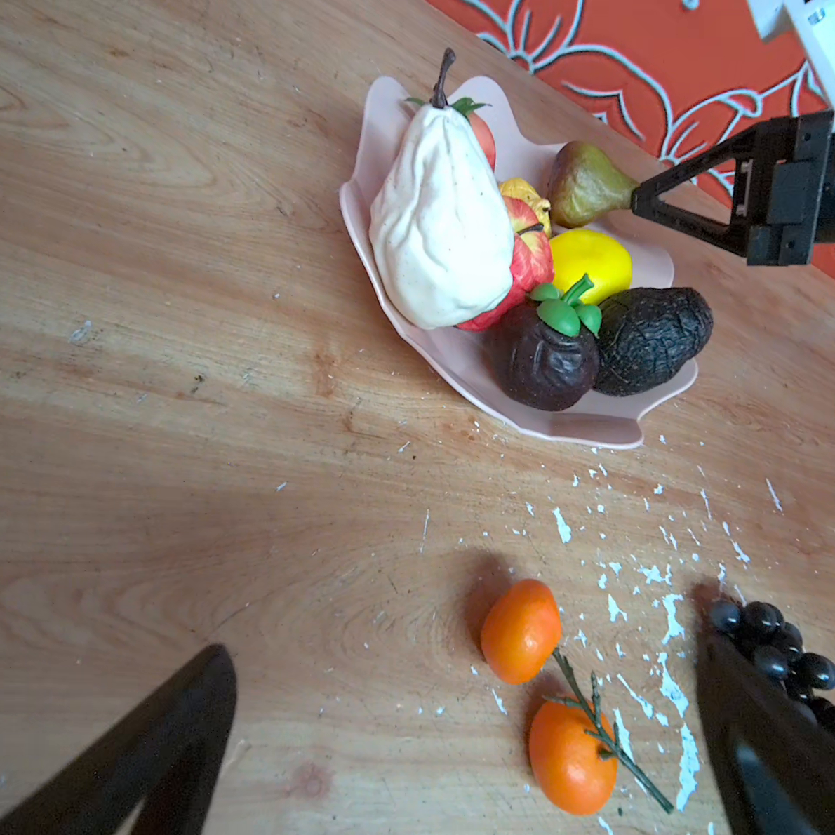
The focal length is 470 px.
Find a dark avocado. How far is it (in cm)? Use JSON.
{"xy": [655, 321], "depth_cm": 26.6}
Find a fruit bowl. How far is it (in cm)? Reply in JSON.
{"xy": [599, 421], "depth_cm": 27.2}
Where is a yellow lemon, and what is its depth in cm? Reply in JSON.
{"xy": [585, 251], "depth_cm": 30.2}
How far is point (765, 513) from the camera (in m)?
0.398
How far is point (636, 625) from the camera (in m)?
0.286
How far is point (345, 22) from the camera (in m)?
0.389
